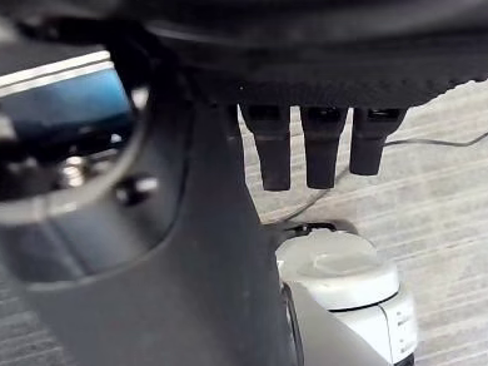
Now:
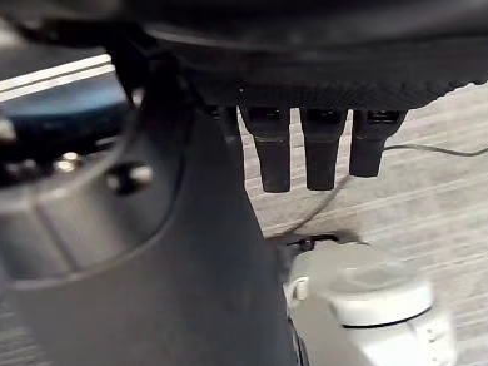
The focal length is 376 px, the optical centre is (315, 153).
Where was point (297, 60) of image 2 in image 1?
on the gripper
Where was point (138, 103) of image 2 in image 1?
on the gripper
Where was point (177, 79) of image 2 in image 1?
on the gripper
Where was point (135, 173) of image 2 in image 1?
moved
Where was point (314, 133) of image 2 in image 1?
on the gripper
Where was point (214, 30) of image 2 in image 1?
on the gripper
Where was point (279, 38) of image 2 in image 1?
on the gripper
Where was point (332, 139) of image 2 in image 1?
on the gripper
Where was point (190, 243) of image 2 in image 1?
on the gripper
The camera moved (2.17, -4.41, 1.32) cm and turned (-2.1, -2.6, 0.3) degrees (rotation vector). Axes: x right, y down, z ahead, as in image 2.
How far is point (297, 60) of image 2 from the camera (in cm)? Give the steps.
Same point in image 1: it moves with the camera, so can't triangulate
Depth by eye ≈ 6.4 cm
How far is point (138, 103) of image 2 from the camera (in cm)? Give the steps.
Same point in image 1: it moves with the camera, so can't triangulate
Depth by eye ≈ 5.4 cm
